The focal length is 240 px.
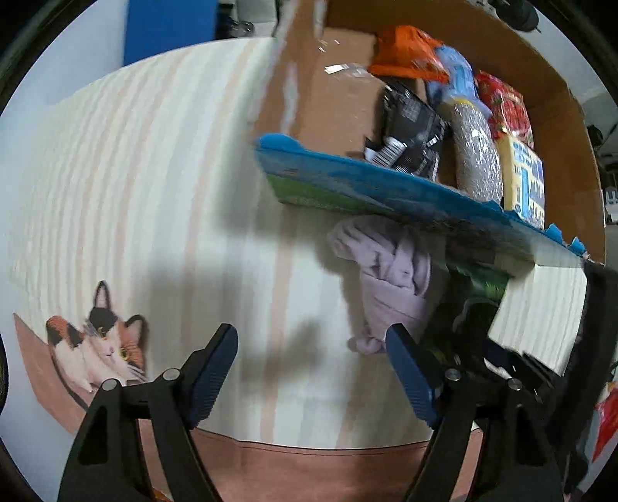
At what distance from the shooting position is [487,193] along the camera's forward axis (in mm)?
153

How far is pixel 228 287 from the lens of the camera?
0.616ft

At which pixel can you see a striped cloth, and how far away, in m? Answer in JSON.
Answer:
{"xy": [134, 185], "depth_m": 0.181}

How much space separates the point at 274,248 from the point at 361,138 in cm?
11.9

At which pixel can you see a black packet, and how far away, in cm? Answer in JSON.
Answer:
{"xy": [410, 123], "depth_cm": 15.7}

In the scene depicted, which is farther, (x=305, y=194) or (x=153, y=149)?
(x=153, y=149)

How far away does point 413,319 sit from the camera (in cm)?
16.1

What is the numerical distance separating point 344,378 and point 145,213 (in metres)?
0.240

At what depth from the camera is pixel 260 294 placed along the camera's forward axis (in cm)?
19.0

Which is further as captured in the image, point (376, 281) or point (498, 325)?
point (498, 325)

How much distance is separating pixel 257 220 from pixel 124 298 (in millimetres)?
159

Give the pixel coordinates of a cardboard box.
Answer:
[549,77]

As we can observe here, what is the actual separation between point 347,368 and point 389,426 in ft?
0.313

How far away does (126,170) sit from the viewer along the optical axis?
7.10 inches

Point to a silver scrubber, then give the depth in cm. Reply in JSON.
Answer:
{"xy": [477, 155], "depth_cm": 15.1}

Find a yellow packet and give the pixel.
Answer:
(527, 177)

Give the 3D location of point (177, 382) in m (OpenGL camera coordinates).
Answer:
(-0.045, -0.040, -0.064)

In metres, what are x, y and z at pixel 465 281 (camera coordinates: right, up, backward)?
(0.114, -0.013, -0.149)

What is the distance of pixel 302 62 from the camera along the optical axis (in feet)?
0.444

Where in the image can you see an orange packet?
(406, 51)

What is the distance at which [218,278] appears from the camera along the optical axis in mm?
187

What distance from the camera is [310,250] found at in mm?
191

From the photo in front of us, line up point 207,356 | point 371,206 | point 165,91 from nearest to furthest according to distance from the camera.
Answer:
point 207,356 < point 371,206 < point 165,91
